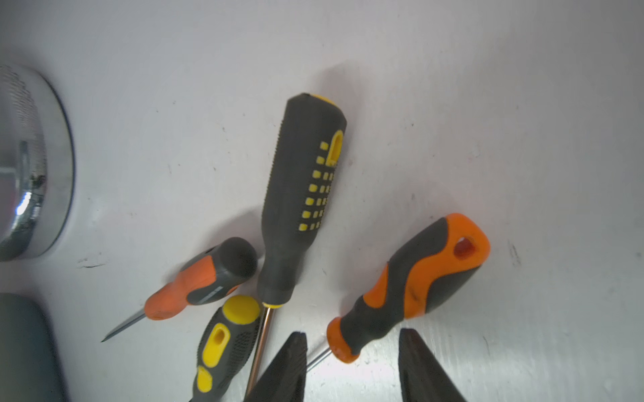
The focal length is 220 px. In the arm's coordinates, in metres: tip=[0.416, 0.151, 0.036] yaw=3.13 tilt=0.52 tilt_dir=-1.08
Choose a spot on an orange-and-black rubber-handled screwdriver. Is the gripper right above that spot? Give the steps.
Orange-and-black rubber-handled screwdriver: at (439, 258)
Spot straight below the gripper: (342, 329)
Gap right in the image ≈ 0.039 m
Gap up in the image ≈ 0.033 m
Image right, in the arm's axes = (cos(yaw), sin(yaw)) = (cos(3.13), sin(3.13)) = (-1.000, 0.012)
Image up, in the arm's axes = (-sin(yaw), cos(yaw)) = (-0.012, -1.000)
Move = gap right × image right + gap up × image up = 0.039 × (-1.000, 0.012) + 0.033 × (-0.012, -1.000) = (-0.039, -0.033) m
Goal = tip + move = (0.416, 0.151) + (-0.039, -0.033) = (0.377, 0.118) m
Distance to move = √((-0.039)² + (-0.033)²) = 0.051 m
Lined up (within 0.02 m)? 0.051 ≥ 0.02, so no
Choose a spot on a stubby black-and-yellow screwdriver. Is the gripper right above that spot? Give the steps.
Stubby black-and-yellow screwdriver: at (314, 123)
Spot straight below the gripper: (342, 329)
Gap right in the image ≈ -0.009 m
Gap up in the image ≈ 0.082 m
Image right, in the arm's axes = (cos(yaw), sin(yaw)) = (cos(3.13), sin(3.13)) = (-1.000, 0.012)
Image up, in the arm's axes = (-sin(yaw), cos(yaw)) = (-0.012, -1.000)
Move = gap right × image right + gap up × image up = -0.009 × (-1.000, 0.012) + 0.082 × (-0.012, -1.000) = (0.008, -0.082) m
Goal = tip + move = (0.416, 0.151) + (0.008, -0.082) = (0.424, 0.069) m
Distance to move = √(0.008² + (-0.082)²) = 0.082 m
Lined up (within 0.02 m)? 0.082 ≥ 0.02, so no
